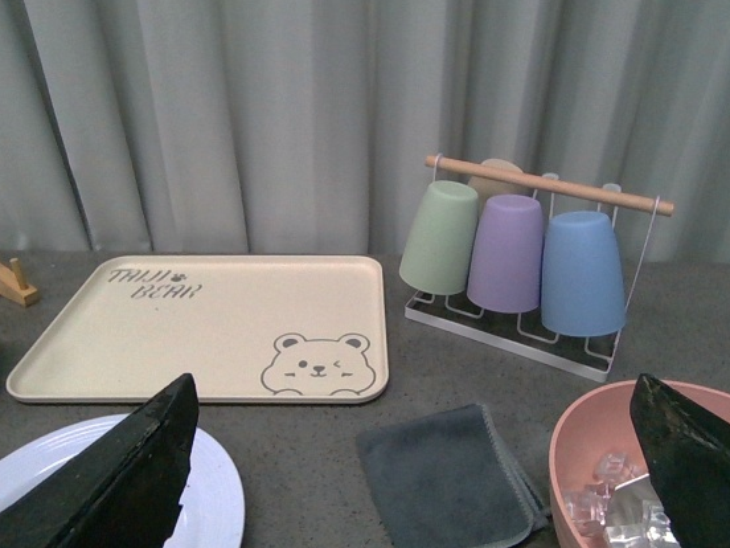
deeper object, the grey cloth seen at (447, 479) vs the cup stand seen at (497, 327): The cup stand.
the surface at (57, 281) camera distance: 71 cm.
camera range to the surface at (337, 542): 39 cm.
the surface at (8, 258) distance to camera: 76 cm.
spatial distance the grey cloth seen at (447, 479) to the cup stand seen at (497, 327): 22 cm.
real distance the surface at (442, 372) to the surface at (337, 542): 22 cm.
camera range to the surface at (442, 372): 55 cm.
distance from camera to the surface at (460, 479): 43 cm.
